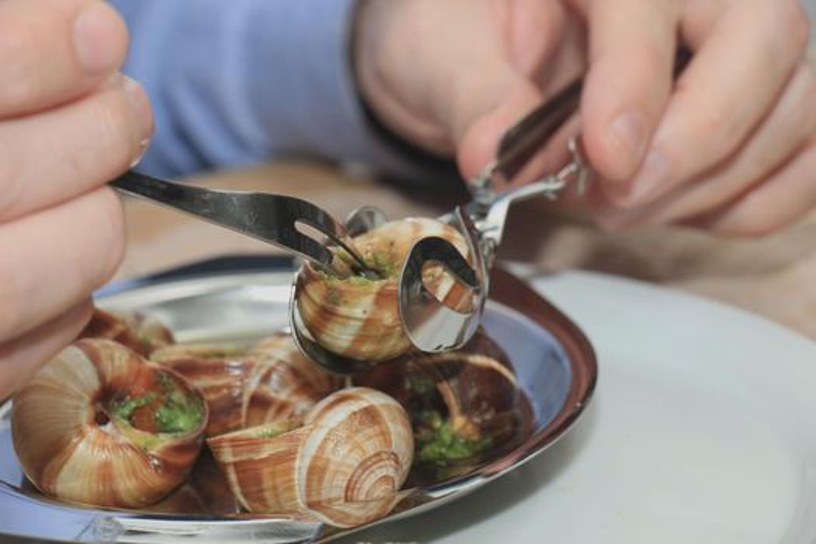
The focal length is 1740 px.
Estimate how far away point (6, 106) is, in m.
0.309
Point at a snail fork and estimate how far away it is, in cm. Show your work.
Position in the image: (254, 218)
Edge pixels: (117, 177), (375, 271)
Size in pixels = √((375 − 117)² + (271 − 177)²) = 275 px
Real size ≈ 5.3 cm
Depth = focal length × real size / size in pixels = 1740 × 5.3 / 275 = 33.5 cm
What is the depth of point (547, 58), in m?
0.548
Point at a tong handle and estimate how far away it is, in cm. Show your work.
Position in the image: (535, 131)
Edge pixels: (496, 171), (582, 80)
Size in pixels = √((582 − 496)² + (171 − 80)²) = 125 px
Real size ≈ 3.3 cm
Depth = focal length × real size / size in pixels = 1740 × 3.3 / 125 = 45.9 cm
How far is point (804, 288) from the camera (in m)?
0.475
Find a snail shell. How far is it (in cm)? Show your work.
Position in the image: (324, 460)
Edge pixels: (227, 477), (412, 445)
Size in pixels = √((412 − 227)² + (477 − 445)²) = 188 px
Real size ≈ 3.6 cm
Depth = focal length × real size / size in pixels = 1740 × 3.6 / 188 = 33.3 cm
